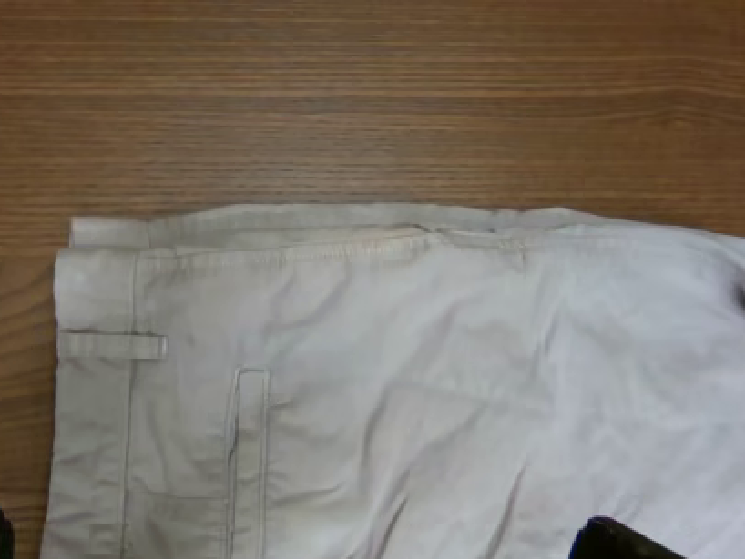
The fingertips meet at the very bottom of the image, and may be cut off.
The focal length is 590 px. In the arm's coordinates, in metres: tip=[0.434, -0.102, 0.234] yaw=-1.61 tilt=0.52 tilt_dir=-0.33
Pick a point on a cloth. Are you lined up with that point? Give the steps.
Cloth: pixel (379, 385)
Going straight down, the gripper lands at: (224, 408)
Error right in the picture ≈ 0.086 m
Error up in the picture ≈ 0.014 m
Picture right, in the arm's axes = (cos(yaw), sin(yaw)) = (cos(-1.61), sin(-1.61)) = (-0.039, -0.999)
Picture up, in the arm's axes = (-sin(yaw), cos(yaw)) = (0.999, -0.039)
Move = error right × picture right + error up × picture up = 0.086 × (-0.039, -0.999) + 0.014 × (0.999, -0.039) = (0.011, -0.086) m
Target = tip + move = (0.434, -0.102) + (0.011, -0.086) = (0.445, -0.188) m
Distance to move = √(0.011² + (-0.086)²) = 0.087 m
Lined up (within 0.02 m)? 0.087 ≥ 0.02, so no
